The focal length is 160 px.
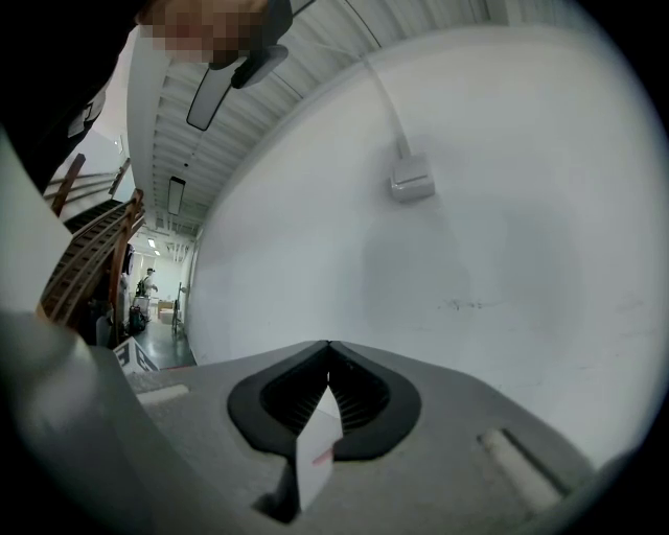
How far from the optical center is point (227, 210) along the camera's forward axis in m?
1.27

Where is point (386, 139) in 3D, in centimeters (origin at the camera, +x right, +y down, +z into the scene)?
(15.1, -35.6, 36.4)

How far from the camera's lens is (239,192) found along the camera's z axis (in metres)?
1.12

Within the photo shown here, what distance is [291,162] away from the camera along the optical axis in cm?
66.5

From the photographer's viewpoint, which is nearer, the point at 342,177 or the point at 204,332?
the point at 342,177

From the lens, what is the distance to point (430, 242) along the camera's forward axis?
0.895 feet

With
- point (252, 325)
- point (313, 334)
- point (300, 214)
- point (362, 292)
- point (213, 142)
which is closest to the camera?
point (362, 292)

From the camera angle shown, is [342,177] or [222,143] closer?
[342,177]

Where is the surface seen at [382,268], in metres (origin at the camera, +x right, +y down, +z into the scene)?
(0.104, 0.005, 0.326)

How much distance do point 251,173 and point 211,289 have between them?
3.331 ft

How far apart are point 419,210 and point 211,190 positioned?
2.82m

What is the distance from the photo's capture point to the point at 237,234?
3.009ft

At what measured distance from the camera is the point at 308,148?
59.6 centimetres

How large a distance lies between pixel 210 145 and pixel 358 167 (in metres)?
1.90

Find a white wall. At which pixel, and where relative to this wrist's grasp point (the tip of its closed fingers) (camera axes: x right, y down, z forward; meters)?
(470,209), offset (0.264, -0.158, 0.124)

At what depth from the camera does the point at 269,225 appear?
0.66 meters

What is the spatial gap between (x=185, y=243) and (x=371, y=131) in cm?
516.1

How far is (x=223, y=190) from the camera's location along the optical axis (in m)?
1.74
